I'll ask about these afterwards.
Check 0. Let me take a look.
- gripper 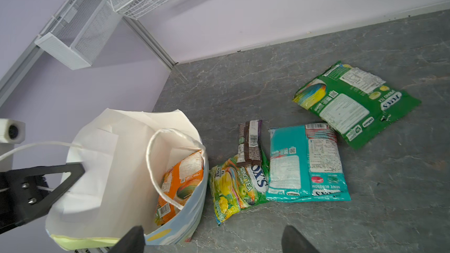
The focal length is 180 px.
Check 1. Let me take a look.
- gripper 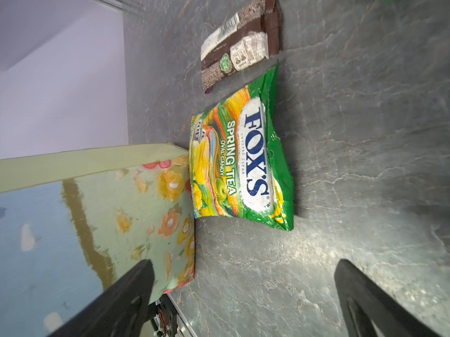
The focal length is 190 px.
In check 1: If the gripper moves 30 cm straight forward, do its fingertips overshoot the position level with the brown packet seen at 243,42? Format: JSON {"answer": true}
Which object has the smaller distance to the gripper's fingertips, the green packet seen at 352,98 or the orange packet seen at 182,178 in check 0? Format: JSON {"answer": "orange packet"}
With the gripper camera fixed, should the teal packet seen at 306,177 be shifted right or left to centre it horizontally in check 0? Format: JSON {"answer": "left"}
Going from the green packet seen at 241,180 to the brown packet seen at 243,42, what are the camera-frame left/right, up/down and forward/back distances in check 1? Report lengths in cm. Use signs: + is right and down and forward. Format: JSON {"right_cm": 0.2, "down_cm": -12.3, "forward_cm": 0.4}
